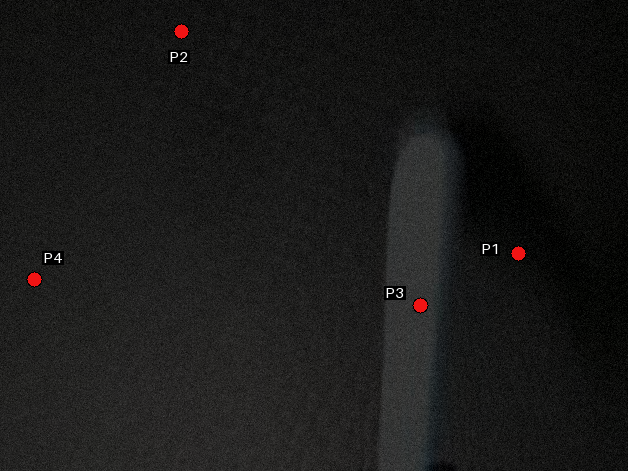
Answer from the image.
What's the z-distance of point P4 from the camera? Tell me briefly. The distance from the camera to point P4 is 19.9cm.
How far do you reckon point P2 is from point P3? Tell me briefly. Point P2 and point P3 are 8.5cm apart.
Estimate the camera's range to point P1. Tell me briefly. Point P1 lies at roughly 16.9cm from the camera.
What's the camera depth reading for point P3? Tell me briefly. Measured from the camera, point P3 is 17.3cm away.
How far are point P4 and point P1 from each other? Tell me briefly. The 3D distance between point P4 and point P1 comes to 12.0cm.
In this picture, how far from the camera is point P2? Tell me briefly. Point P2 lies at roughly 18.4cm from the camera.
